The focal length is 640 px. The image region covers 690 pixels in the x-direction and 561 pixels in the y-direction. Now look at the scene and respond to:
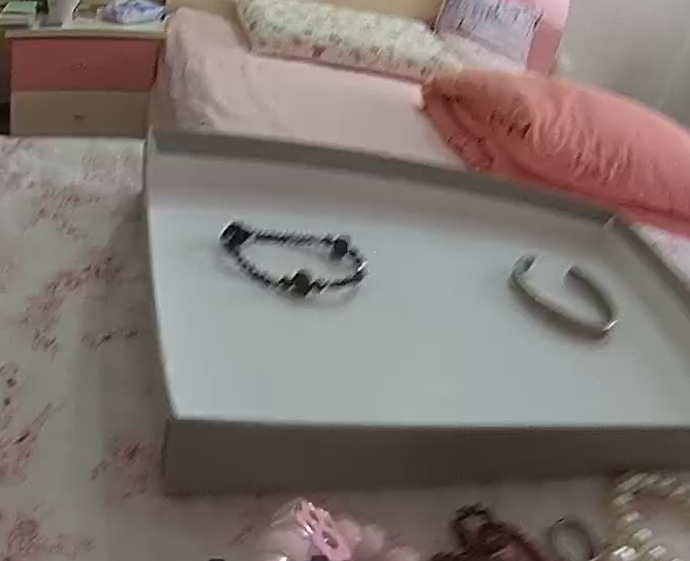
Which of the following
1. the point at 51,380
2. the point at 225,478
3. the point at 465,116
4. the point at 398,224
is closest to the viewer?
the point at 225,478

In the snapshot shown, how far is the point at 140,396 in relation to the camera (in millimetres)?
211

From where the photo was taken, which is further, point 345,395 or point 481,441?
point 345,395

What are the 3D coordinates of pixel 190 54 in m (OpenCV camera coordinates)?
(-0.387, -0.620, 1.593)

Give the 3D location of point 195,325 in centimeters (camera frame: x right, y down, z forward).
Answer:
(-5.9, 1.7, 24.7)

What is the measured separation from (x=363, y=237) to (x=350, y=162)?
0.161ft

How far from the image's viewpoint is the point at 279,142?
0.346m

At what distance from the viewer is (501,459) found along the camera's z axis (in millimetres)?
212

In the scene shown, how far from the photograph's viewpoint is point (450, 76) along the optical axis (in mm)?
1577

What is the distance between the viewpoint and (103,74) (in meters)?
1.730

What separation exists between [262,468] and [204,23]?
6.265 ft

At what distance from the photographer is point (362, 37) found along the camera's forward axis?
71.27 inches

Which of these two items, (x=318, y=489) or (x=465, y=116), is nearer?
(x=318, y=489)

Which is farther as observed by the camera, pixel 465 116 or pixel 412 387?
pixel 465 116

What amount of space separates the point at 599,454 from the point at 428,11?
2.243m

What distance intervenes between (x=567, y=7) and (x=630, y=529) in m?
2.556

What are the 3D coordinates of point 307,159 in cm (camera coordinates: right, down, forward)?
(-2.0, -6.9, 35.5)

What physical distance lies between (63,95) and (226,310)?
5.763 feet

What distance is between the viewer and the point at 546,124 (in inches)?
48.39

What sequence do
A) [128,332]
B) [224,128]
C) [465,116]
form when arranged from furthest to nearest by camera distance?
1. [465,116]
2. [224,128]
3. [128,332]

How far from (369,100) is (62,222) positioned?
1.374 m

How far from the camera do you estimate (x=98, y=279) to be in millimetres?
258

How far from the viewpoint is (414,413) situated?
243mm
